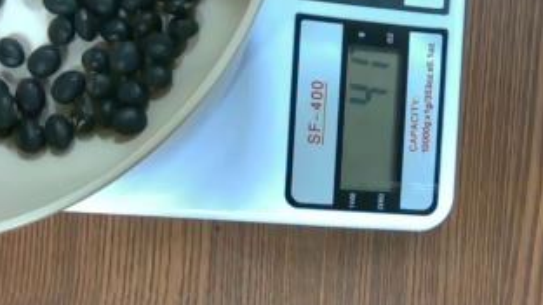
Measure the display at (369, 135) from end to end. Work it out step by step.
Physical size ≈ 5.1 cm
Opposite edges: (368, 191), (372, 48)
Size in pixels = √((372 − 368)² + (191 − 48)²) = 143 px
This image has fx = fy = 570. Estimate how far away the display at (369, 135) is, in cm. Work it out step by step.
Distance from the camera = focal length × physical size / size in pixels = 570 × 5.1 / 143 = 20.3 cm
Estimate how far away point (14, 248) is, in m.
0.22
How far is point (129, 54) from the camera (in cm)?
17.2
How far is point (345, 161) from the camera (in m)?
0.20
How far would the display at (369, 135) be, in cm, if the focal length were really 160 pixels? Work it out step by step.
Distance from the camera = focal length × physical size / size in pixels = 160 × 5.1 / 143 = 5.7 cm
